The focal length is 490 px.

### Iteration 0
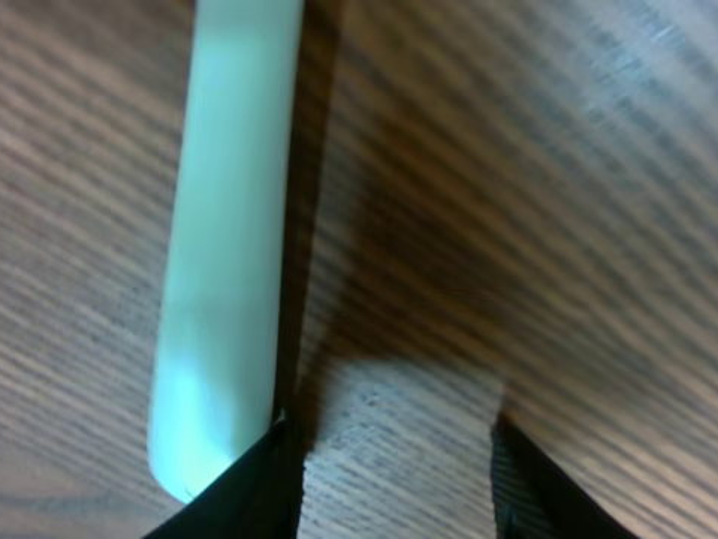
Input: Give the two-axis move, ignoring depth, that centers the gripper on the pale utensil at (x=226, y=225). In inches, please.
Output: 1.0 inches to the left; 1.8 inches up
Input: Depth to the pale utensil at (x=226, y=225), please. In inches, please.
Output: 3.0 inches

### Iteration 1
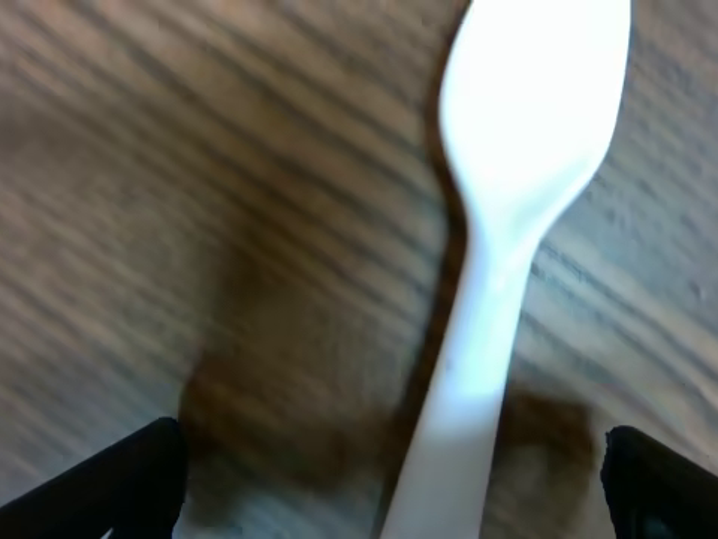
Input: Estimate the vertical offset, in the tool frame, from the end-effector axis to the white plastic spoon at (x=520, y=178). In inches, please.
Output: 1.9 inches up
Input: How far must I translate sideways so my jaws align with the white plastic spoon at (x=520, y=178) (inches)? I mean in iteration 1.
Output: 0.9 inches to the right
